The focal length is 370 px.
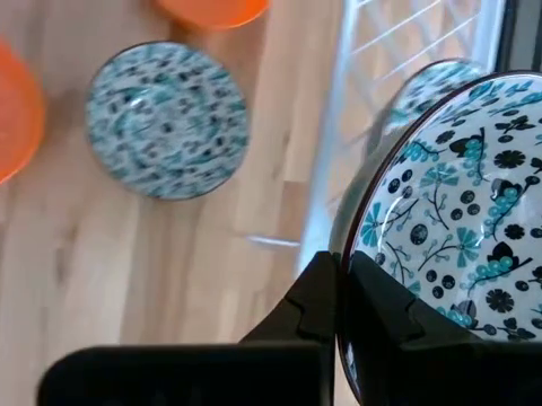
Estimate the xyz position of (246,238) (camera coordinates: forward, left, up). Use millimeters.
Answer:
(377, 24, -36)

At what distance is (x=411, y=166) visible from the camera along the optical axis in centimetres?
13.5

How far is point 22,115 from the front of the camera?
291mm

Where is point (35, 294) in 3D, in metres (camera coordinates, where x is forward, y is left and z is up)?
(0.316, 0.192, -0.075)

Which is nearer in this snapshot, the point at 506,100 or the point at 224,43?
the point at 506,100

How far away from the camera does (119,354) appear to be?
0.04 meters

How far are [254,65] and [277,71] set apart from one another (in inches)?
0.96

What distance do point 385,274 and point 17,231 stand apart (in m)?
0.32

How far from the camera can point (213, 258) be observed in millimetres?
367

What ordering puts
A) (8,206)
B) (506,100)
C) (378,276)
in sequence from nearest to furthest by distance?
1. (378,276)
2. (506,100)
3. (8,206)

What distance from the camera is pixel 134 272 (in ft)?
1.12

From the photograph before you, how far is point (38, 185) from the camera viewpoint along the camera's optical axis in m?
0.31

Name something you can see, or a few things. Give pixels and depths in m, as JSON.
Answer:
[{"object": "patterned mini bowl", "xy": [492, 209], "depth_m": 0.148}]

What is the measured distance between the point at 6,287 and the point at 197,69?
0.23m

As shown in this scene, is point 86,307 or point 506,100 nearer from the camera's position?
point 506,100

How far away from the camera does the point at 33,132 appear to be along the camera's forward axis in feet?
0.95

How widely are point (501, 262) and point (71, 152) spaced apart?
322 mm

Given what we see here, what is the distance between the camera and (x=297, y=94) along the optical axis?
38.8 centimetres
